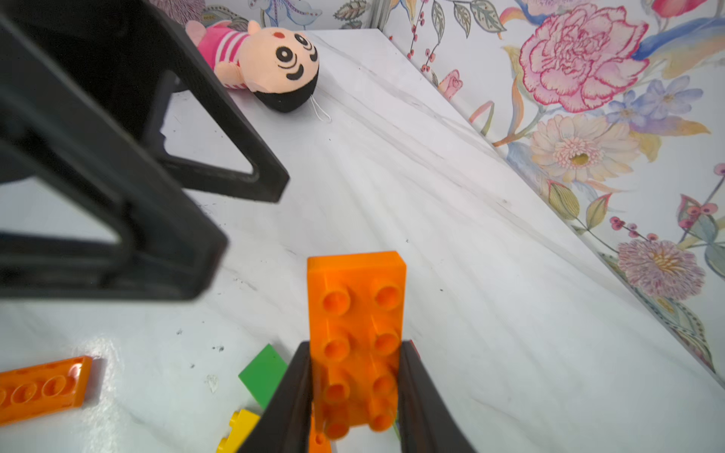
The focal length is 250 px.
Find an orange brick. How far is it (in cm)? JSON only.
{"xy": [356, 285], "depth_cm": 7.7}
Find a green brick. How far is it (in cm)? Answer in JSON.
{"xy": [263, 373], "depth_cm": 20.9}
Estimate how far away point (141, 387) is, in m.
0.199
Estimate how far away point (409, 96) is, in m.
0.506
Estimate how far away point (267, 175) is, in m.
0.106
